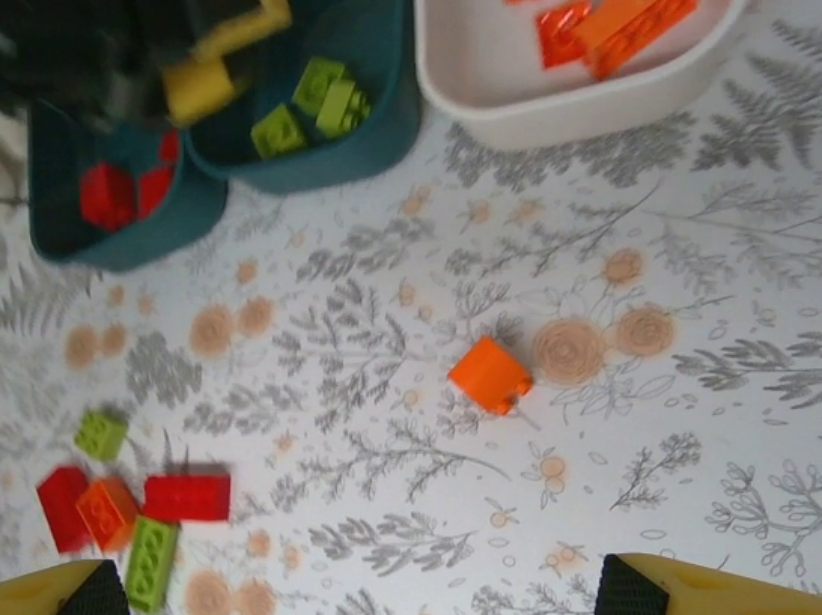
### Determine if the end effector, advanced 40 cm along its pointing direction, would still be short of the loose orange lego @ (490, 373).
no

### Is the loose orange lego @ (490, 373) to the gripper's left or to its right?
Confirmed: right.

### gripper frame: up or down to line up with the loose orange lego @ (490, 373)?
Go down.

